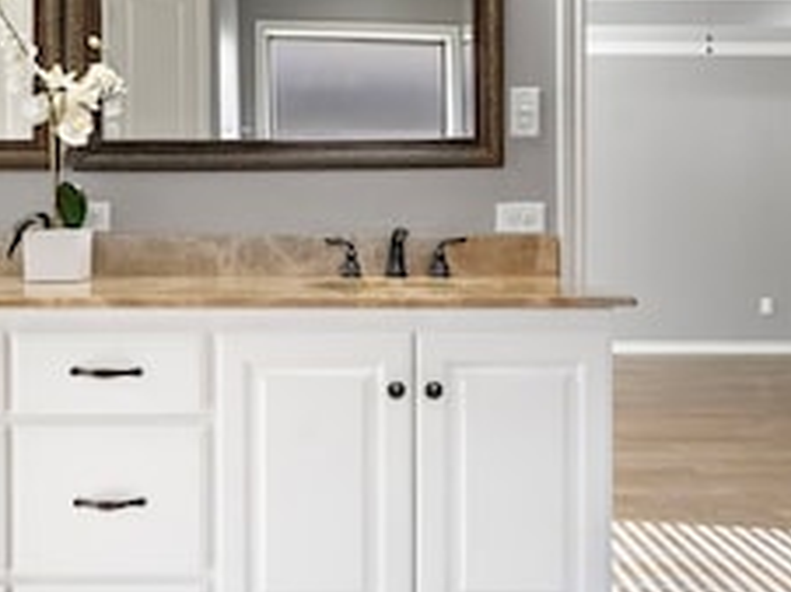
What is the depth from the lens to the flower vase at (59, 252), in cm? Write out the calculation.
Edge pixels: (15, 255), (94, 255)
True size across the line of sight ≈ 17.7 cm
Size in the image = 94 - 15 = 79 px
Focal length ≈ 1140 px
Depth = focal length × true size / size in the image = 1140 × 17.7 / 79 = 255.4 cm
